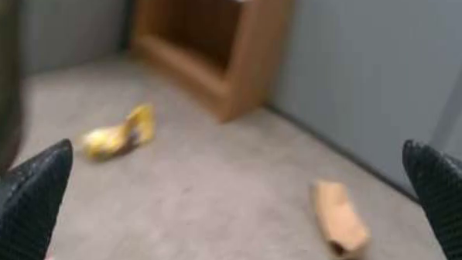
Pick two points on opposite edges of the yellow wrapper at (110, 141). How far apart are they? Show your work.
True span ≈ 18.1 cm
Edges: (85, 155), (154, 117)
Span in the image = √((154 - 85)² + (155 - 117)²) = 79 px
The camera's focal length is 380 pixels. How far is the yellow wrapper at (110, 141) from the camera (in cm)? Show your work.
Distance from the camera = focal length · true span / span in the image = 380 · 18.1 / 79 = 87.1 cm
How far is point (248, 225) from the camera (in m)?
0.747
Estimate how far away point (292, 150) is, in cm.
110.4
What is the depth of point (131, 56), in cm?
125.7
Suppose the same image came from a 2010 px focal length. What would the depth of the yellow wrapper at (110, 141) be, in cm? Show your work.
Distance from the camera = focal length · true span / span in the image = 2010 · 18.1 / 79 = 460.5 cm
